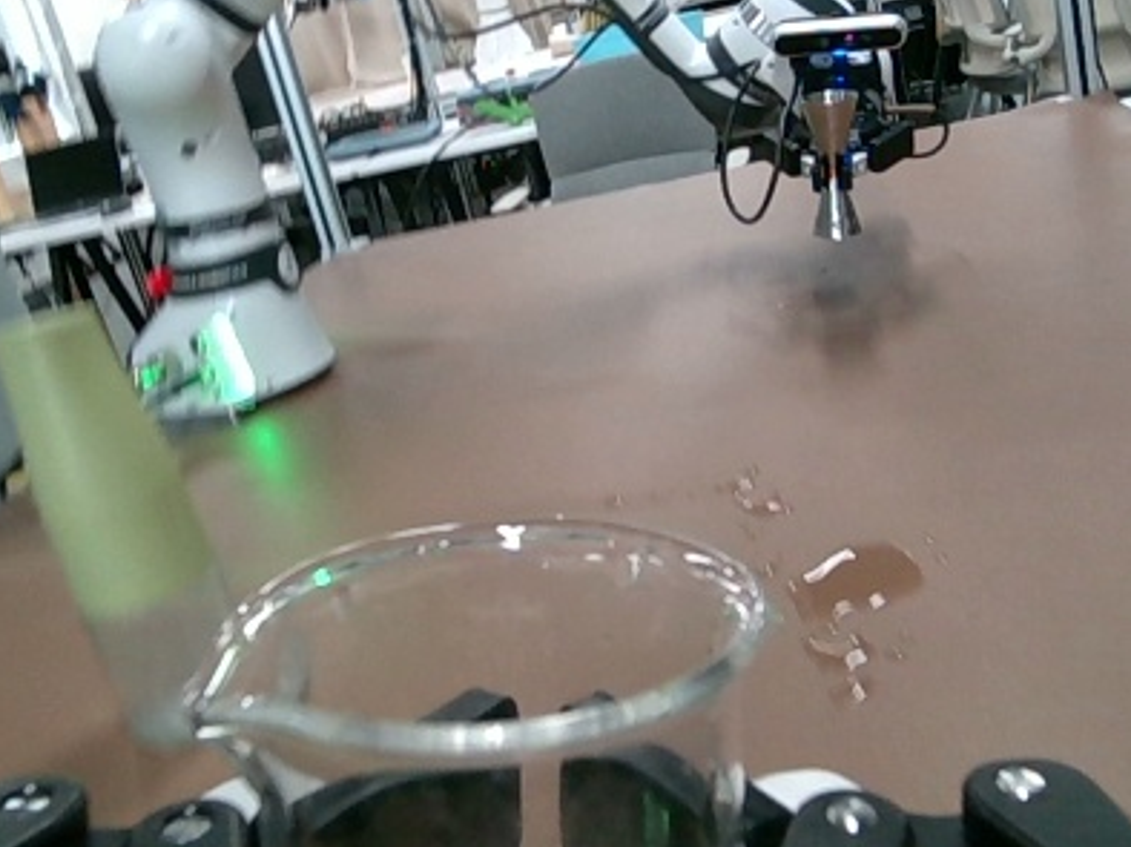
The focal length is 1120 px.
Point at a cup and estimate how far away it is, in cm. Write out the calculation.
Pixel: (495, 802)
Endpoints: (233, 753), (736, 753)
Size in pixels = 736 - 233 = 503 px
True size ~ 4.9 cm
Distance = focal length * true size / size in pixels = 1120 * 4.9 / 503 = 10.9 cm
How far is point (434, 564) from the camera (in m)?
0.194
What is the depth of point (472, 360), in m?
1.086
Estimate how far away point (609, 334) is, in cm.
106.8
